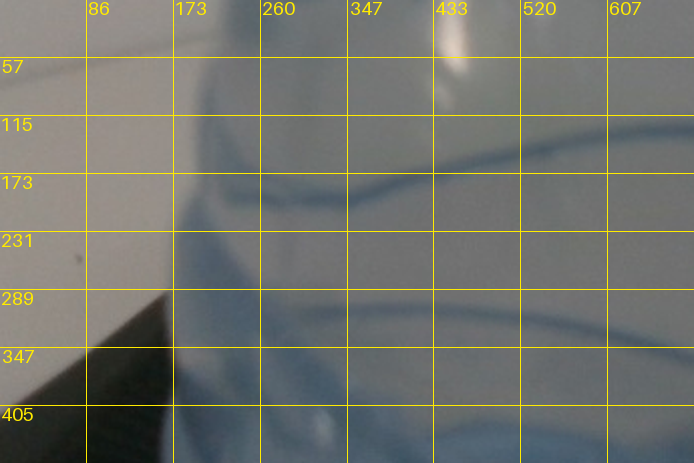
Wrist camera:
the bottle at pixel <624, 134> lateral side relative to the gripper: Right
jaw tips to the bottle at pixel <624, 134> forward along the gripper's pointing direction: 0.16 m
